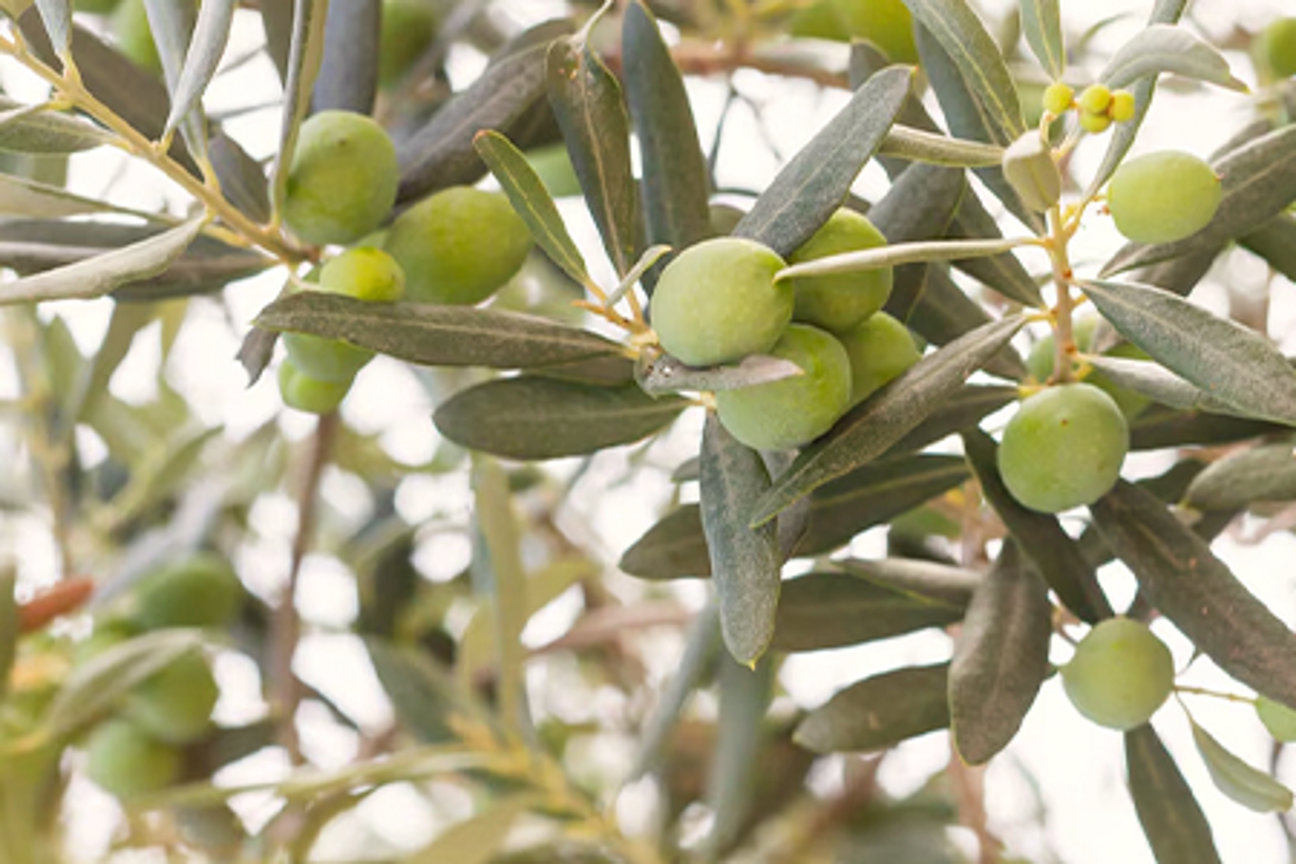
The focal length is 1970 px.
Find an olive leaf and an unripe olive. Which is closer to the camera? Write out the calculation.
Olive leaf: pixel (885, 416), depth ~ 28.0 cm
Unripe olive: pixel (459, 246), depth ~ 32.5 cm
Comparison: 28.0 < 32.5
Closer: olive leaf
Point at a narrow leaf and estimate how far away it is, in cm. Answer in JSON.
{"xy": [436, 332], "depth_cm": 29.2}
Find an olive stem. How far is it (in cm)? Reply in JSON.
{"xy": [1061, 298], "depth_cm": 30.6}
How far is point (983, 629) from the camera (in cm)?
31.3
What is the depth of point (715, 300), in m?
0.269
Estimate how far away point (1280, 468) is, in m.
0.324
